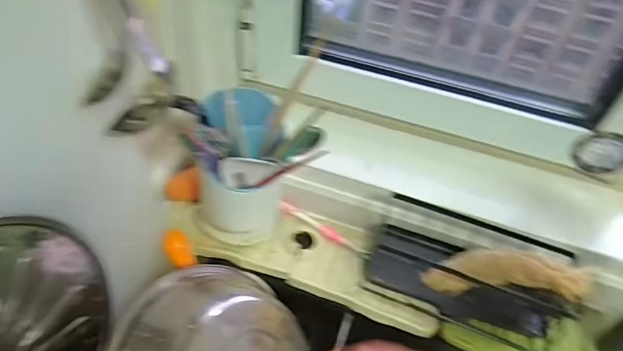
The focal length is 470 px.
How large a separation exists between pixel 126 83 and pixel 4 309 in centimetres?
21.1

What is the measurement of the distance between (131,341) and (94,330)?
40 millimetres

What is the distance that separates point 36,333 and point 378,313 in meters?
0.377

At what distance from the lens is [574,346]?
1.921ft

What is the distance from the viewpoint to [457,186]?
30.77 inches

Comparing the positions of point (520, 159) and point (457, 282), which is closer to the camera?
point (457, 282)

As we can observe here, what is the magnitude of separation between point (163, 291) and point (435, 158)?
0.483 meters

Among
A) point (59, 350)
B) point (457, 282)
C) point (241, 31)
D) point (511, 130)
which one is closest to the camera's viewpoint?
point (59, 350)

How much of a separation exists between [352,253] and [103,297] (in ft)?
1.054

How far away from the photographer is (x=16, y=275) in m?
0.375

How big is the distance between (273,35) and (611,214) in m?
0.548

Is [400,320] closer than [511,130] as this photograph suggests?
Yes

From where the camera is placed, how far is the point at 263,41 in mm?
713

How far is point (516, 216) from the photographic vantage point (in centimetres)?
74.0

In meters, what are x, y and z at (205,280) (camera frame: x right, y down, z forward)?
(-0.131, 0.130, 0.574)

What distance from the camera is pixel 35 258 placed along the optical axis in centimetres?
39.0

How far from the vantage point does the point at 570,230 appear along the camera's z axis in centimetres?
69.0

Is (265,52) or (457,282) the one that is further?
(265,52)

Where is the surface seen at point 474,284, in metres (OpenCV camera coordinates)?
(0.186, 0.125, 0.547)

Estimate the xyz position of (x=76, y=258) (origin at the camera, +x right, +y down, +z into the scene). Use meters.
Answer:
(-0.221, 0.078, 0.431)

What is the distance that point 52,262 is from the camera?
407 millimetres

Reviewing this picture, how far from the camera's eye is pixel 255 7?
2.222 ft

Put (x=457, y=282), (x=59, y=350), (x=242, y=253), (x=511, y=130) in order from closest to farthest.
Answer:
(x=59, y=350) < (x=457, y=282) < (x=242, y=253) < (x=511, y=130)
